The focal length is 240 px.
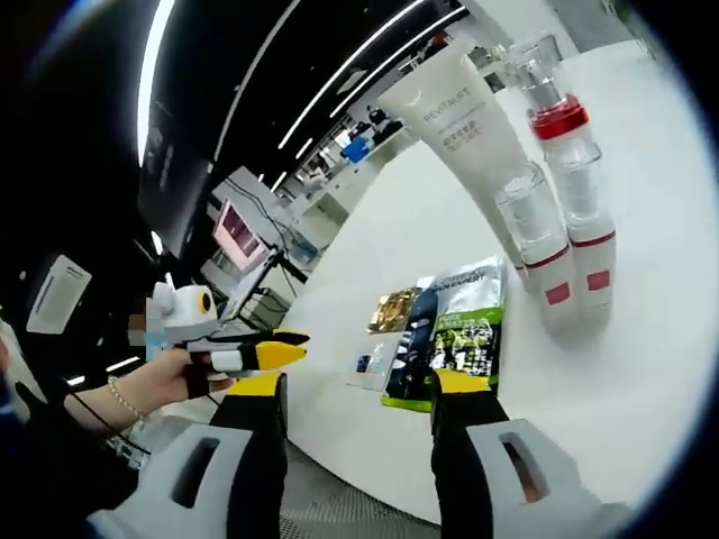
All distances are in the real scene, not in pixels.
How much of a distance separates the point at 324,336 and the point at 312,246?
388.0cm

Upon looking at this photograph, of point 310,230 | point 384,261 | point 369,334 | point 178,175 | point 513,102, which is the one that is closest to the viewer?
point 369,334

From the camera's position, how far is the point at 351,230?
0.742 metres

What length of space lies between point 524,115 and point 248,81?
3358mm

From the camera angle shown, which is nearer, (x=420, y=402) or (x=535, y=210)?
(x=535, y=210)

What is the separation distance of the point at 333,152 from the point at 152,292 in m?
5.207

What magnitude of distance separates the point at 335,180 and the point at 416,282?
3.327 meters

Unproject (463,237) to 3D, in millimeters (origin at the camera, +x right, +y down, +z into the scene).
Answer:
(142, -43, 292)

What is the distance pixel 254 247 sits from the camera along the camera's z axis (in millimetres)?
764

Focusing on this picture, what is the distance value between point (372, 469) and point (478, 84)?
291 millimetres

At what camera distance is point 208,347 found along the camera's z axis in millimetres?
210

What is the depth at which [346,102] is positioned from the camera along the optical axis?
4463 millimetres

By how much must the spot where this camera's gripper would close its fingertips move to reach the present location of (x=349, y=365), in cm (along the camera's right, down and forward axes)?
(-2.0, 6.8, 16.4)

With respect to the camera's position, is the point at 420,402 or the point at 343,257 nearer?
the point at 420,402

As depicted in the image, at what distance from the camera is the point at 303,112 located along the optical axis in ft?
14.091

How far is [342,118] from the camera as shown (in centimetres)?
464.6

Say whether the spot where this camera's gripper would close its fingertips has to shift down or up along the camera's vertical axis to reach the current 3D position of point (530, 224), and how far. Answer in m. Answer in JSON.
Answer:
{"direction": "up", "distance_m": 0.076}

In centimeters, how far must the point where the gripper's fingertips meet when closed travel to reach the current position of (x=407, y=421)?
9.5

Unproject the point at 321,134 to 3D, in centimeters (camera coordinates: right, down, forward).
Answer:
(-79.9, -311.7, 478.5)

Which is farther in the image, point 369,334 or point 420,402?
point 369,334

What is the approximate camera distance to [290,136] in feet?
15.188

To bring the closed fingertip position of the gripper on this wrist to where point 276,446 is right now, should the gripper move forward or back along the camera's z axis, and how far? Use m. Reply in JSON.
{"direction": "back", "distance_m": 0.064}

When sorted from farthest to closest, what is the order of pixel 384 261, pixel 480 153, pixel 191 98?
pixel 191 98 → pixel 384 261 → pixel 480 153

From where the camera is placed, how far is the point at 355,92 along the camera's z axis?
14.278 ft

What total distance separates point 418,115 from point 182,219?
88.6cm

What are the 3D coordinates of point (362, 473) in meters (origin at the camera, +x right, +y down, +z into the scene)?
(0.005, 0.184, 0.157)

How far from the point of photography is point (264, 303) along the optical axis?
1.400 metres
